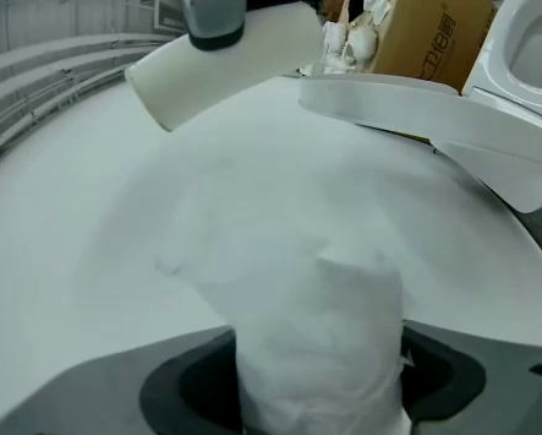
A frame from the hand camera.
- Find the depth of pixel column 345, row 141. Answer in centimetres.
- approx. 48.0 cm
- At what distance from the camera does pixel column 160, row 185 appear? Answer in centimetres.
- approx. 29.0 cm
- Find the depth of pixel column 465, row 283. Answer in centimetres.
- approx. 17.3 cm
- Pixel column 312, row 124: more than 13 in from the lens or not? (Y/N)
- Y
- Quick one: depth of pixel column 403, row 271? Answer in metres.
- approx. 0.195 m
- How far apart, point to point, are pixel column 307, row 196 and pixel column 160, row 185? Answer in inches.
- approx. 9.3 in
